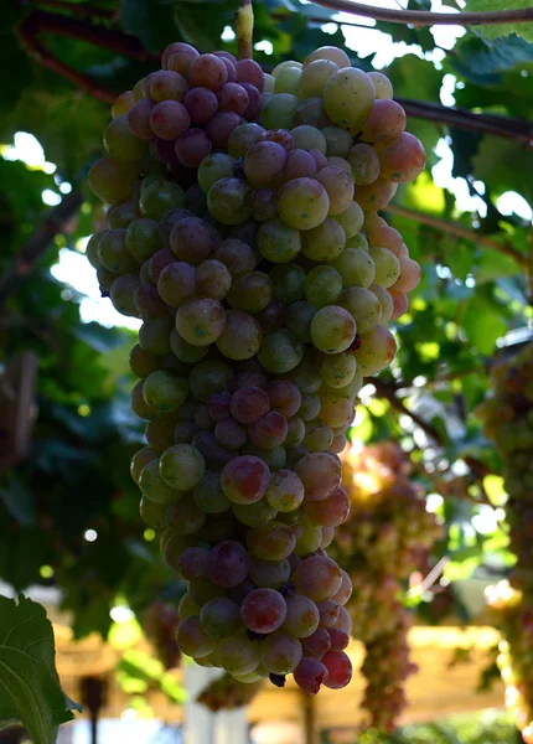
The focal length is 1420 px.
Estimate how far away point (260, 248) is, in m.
0.574
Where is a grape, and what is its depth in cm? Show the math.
Pixel: (348, 98)
Edges: (348, 67), (351, 133)
Size in the image = sqrt((351 - 348)**2 + (133 - 67)**2) = 66 px
True size ~ 2.7 cm
Depth = focal length * true size / size in the image = 1420 * 2.7 / 66 = 58.1 cm
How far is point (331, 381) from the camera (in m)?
0.572
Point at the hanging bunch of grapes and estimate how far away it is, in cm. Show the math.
Pixel: (255, 330)
Edges: (251, 62), (255, 677)
Size in the image = sqrt((255 - 251)**2 + (677 - 62)**2) = 615 px
True size ~ 24.9 cm
Depth = focal length * true size / size in the image = 1420 * 24.9 / 615 = 57.5 cm
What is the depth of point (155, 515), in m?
0.583
